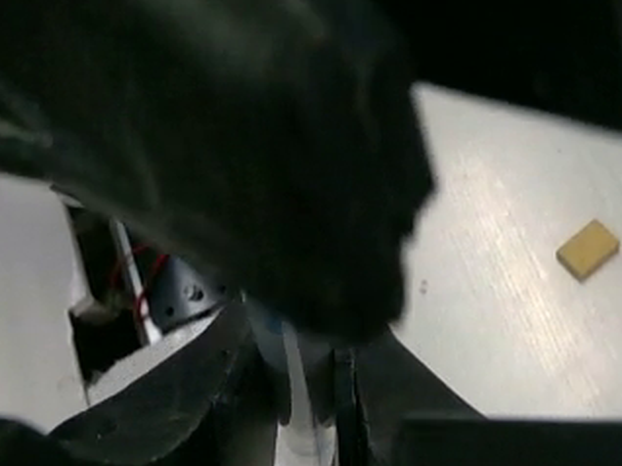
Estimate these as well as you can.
what depth is the spot at column 595, row 153 at

Its depth is about 0.488 m.

Camera distance of the spot at column 32, row 245?

It's about 0.589 m away.

depth from camera for the spot at column 431, row 232

Close to 0.505 m.

How far is the spot at column 88, row 394 from where the picture was taken?

Somewhere near 0.540 m.

How far into the scene is the spot at column 513, row 130, counting from the camera?

0.508 m from the camera.

What depth would a depth sensor at the camera report for the spot at column 36, row 320?

Its depth is about 0.570 m.

